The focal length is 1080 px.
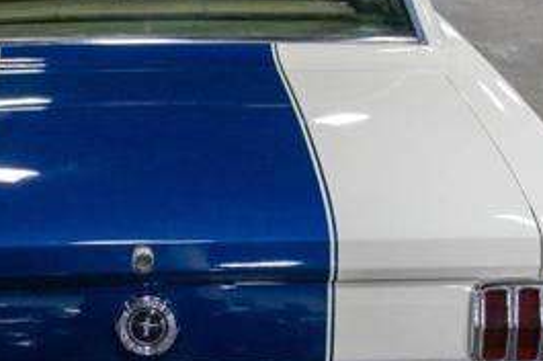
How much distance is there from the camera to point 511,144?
92.4 inches

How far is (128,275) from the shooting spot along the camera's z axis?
191 centimetres

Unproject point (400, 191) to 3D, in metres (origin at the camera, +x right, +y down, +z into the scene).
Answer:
(0.24, 0.02, 2.10)

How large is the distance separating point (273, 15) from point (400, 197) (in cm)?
97

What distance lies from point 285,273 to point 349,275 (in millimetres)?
117

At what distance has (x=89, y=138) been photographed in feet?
7.14

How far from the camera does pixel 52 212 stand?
1948 millimetres

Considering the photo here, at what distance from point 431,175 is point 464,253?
213mm

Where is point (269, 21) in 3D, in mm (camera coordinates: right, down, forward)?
(-7, -419, 2879)

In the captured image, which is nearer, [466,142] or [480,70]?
[466,142]

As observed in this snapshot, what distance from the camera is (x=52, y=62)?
8.38 feet

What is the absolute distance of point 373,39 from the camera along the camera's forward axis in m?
2.82

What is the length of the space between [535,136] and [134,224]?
96cm

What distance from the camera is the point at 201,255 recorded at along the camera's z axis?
1.92 metres

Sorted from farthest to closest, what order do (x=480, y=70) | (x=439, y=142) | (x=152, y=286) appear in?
(x=480, y=70), (x=439, y=142), (x=152, y=286)

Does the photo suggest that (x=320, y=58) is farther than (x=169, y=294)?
Yes

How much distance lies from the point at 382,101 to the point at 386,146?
24 centimetres

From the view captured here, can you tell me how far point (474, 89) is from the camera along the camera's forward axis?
262cm

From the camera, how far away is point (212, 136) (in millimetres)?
2224

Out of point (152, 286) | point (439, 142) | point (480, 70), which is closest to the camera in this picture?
point (152, 286)

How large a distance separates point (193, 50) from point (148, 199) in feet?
2.51

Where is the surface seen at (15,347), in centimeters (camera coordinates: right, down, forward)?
(-47, 31, 194)
